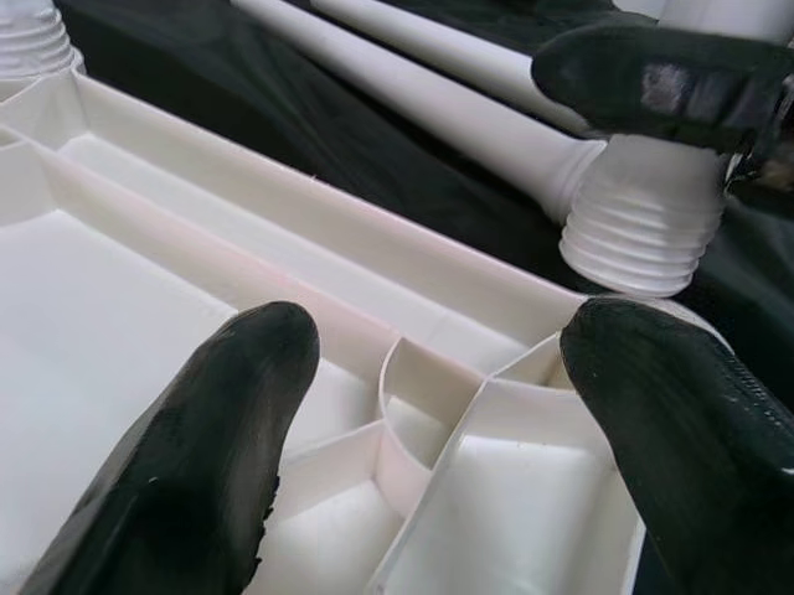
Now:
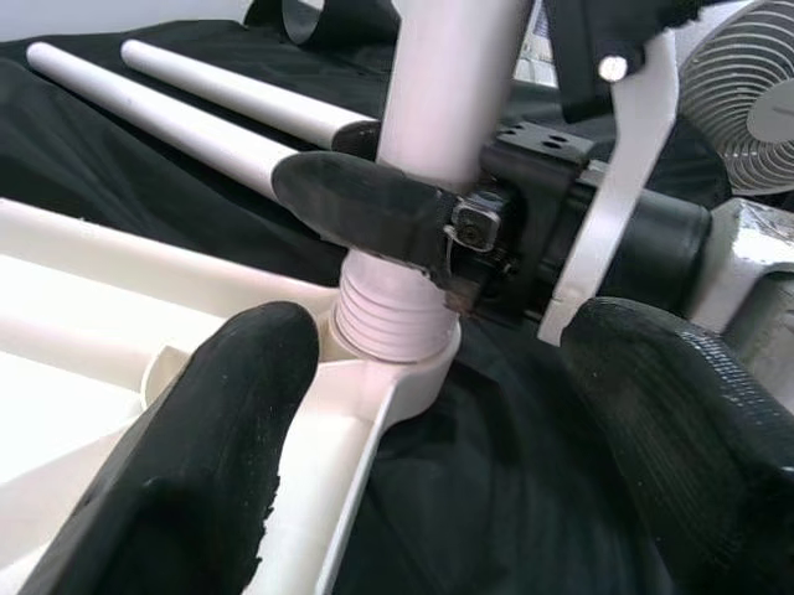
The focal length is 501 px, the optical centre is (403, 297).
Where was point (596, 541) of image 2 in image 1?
out of view
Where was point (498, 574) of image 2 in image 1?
out of view
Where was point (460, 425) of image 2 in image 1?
hidden
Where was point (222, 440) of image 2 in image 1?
on the gripper
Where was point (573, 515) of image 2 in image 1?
out of view
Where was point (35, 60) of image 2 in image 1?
[239, 5]
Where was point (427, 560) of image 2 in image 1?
out of view
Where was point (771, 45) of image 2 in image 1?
out of view
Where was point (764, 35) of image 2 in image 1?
out of view
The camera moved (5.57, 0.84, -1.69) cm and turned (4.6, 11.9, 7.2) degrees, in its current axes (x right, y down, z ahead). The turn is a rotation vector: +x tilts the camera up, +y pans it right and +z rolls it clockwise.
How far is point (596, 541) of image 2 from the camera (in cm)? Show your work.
Same point in image 1: out of view, so can't triangulate
Estimated depth ≈ 20.2 cm
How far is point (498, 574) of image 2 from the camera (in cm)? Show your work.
Same point in image 1: out of view, so can't triangulate
Estimated depth ≈ 18.6 cm
